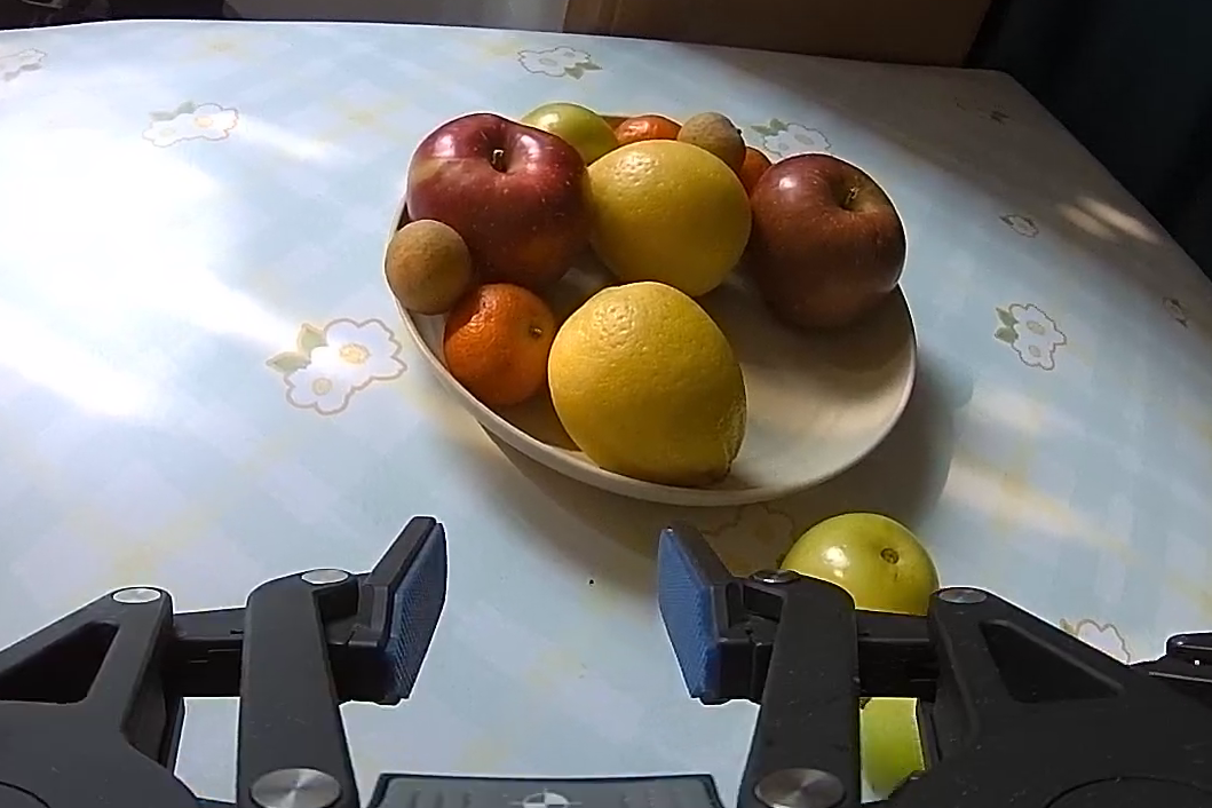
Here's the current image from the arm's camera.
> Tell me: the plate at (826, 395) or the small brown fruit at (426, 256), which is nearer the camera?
small brown fruit
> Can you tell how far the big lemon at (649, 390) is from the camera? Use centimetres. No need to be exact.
24
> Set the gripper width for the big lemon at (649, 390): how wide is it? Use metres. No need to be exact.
0.06
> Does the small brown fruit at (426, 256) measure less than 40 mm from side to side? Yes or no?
Yes
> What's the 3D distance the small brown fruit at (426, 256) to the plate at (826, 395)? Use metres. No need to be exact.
0.16
